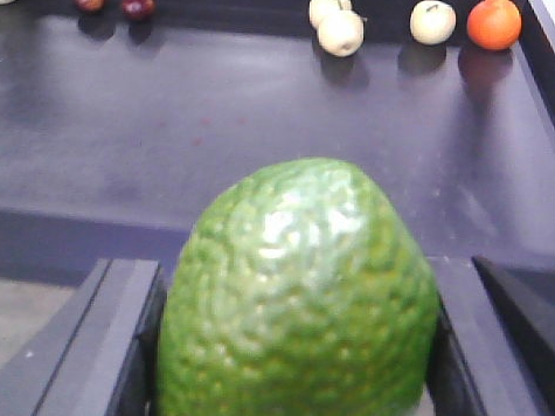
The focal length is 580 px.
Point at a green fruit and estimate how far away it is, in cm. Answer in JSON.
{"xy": [299, 321], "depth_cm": 9.4}
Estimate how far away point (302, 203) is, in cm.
10.8
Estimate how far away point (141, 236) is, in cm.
61.9
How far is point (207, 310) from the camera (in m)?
0.099
